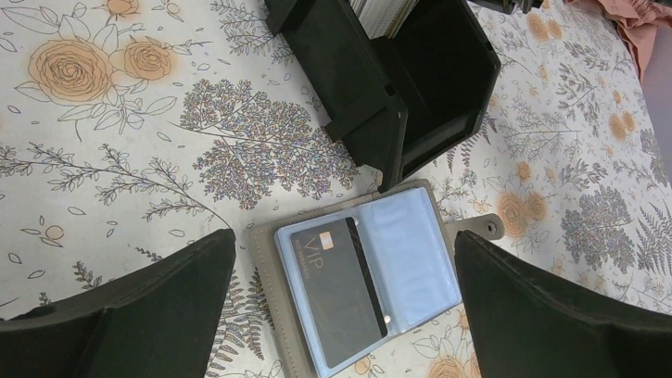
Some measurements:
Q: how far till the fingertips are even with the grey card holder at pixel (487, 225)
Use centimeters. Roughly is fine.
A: 10 cm
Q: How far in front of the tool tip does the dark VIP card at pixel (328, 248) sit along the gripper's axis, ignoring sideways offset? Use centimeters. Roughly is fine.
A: 6 cm
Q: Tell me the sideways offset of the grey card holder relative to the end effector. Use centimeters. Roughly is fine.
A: Right 11 cm
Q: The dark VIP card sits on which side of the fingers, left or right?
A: Left
